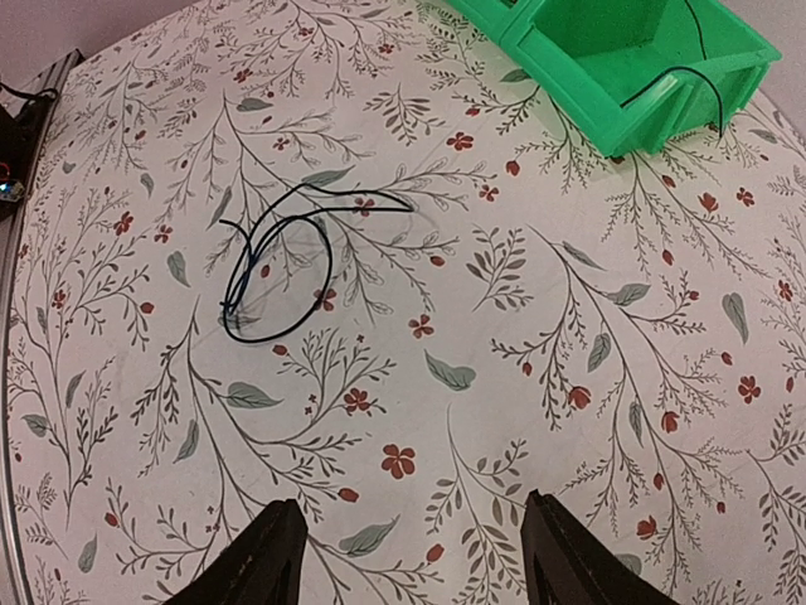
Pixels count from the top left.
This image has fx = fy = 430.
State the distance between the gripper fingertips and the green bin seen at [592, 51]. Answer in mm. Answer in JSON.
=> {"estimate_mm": 357}
